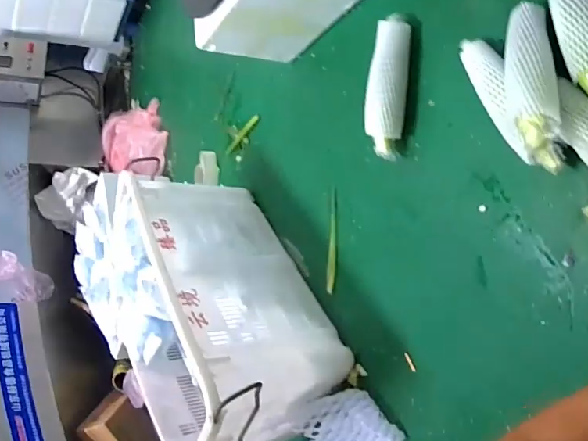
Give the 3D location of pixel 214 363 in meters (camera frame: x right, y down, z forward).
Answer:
(-0.147, 0.253, 0.819)

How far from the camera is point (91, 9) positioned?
212.6cm

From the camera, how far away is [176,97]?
187.8 centimetres

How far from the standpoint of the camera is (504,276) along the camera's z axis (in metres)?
0.694

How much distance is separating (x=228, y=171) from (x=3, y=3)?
1.571 meters

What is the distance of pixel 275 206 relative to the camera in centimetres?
125.3

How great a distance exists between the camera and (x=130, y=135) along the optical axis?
2.047m

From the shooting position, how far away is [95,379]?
5.900ft

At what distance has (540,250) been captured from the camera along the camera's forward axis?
640 mm

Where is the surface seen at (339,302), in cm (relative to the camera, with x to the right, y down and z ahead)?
(9.3, 17.9, 103.3)

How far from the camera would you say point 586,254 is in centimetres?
57.8

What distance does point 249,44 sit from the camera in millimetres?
1002

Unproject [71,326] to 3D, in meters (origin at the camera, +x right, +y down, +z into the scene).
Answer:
(-0.950, 0.475, 1.856)

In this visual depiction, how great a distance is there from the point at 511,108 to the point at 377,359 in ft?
1.943
